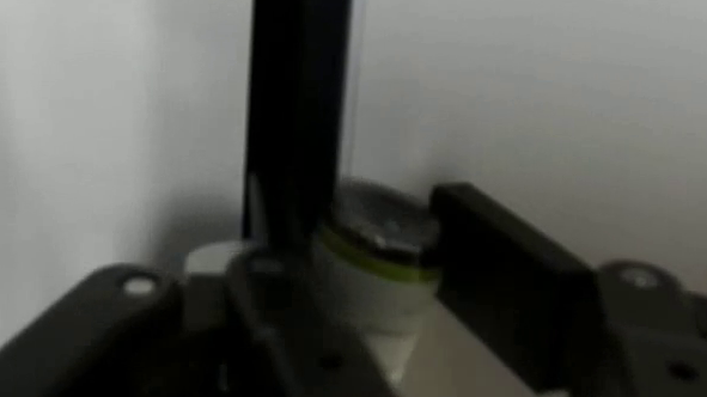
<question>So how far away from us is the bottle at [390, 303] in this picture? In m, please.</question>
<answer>Maybe 0.152 m.</answer>
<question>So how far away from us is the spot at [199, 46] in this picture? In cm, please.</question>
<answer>Close to 16.1 cm.</answer>
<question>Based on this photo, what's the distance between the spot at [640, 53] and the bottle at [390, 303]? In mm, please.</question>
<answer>Around 62 mm.</answer>
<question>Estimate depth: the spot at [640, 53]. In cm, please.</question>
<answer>About 16.2 cm from the camera.</answer>
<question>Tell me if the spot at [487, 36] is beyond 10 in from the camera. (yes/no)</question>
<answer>No</answer>
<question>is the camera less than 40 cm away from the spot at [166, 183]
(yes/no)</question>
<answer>Yes</answer>
